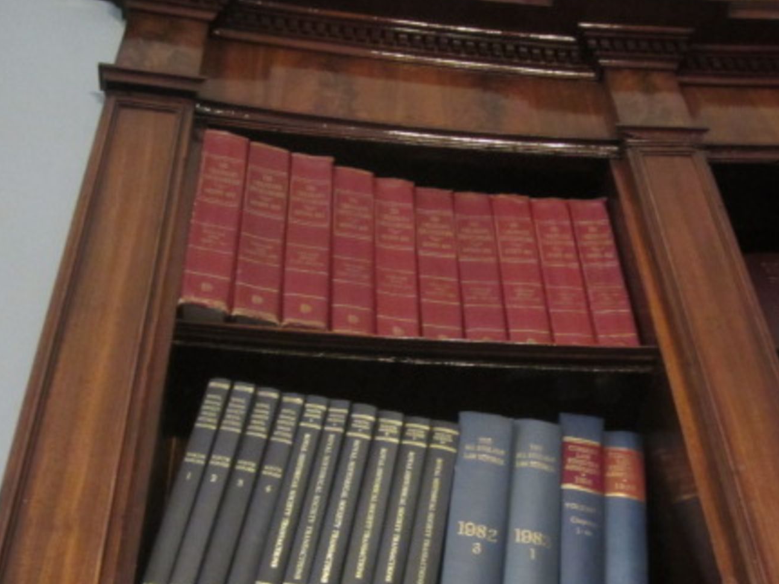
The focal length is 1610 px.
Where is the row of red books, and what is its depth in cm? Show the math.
Pixel: (396, 255)
Edges: (191, 223), (625, 290)
Size in the image = sqrt((625 - 191)^2 + (290 - 223)^2) = 439 px
Real size: about 56.0 cm
Distance from the camera = focal length * real size / size in the image = 1610 * 56.0 / 439 = 205.4 cm
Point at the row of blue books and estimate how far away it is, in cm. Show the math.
Pixel: (397, 518)
Edges: (164, 510), (644, 528)
Size in the image = sqrt((644 - 164)^2 + (528 - 510)^2) = 480 px
Real size: about 53.6 cm
Distance from the camera = focal length * real size / size in the image = 1610 * 53.6 / 480 = 179.8 cm
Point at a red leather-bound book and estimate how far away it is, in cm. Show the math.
Pixel: (214, 226)
Edges: (202, 316), (228, 133)
Size in the image = sqrt((228 - 202)^2 + (316 - 133)^2) = 185 px
Real size: about 22.7 cm
Distance from the camera = focal length * real size / size in the image = 1610 * 22.7 / 185 = 197.6 cm
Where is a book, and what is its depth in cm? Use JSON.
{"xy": [181, 499], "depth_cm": 175.2}
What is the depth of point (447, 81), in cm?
235.7
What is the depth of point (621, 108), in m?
2.31
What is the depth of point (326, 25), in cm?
235.2
